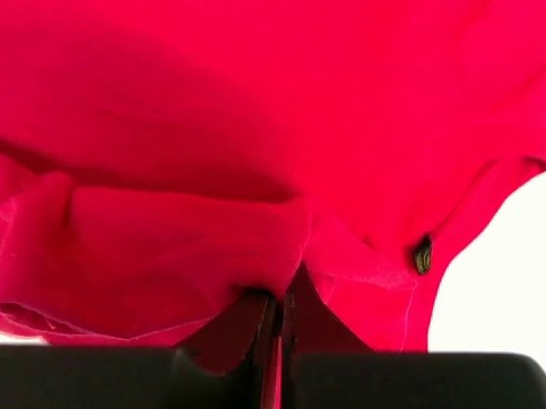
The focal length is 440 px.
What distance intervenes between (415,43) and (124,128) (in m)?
0.13

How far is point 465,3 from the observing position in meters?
0.20

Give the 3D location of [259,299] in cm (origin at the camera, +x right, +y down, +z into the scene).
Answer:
(-0.3, 2.3, 10.4)

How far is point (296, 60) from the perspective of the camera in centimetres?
19.5

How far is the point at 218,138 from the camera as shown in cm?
20.0

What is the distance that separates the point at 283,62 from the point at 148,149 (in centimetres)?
6.9

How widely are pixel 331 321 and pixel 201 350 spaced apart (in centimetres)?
2.9

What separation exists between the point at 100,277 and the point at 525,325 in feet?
0.92

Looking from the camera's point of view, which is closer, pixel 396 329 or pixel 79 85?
pixel 79 85

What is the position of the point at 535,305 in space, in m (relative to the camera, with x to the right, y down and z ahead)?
(0.181, 0.070, 0.289)

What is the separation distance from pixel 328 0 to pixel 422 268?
14.5 cm

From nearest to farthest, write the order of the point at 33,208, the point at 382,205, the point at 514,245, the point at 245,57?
the point at 33,208, the point at 245,57, the point at 382,205, the point at 514,245

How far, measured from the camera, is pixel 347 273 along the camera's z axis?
0.669 feet

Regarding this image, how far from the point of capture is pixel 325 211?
0.20 meters

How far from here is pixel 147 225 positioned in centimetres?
16.9

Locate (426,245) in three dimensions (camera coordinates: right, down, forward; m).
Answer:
(0.084, 0.023, 0.237)

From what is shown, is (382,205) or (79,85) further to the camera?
(382,205)

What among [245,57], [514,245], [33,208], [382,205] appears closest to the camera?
[33,208]

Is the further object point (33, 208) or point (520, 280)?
point (520, 280)

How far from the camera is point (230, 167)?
0.20m

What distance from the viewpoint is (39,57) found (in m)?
0.18

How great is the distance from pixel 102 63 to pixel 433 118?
0.497ft

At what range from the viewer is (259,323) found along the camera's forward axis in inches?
3.54
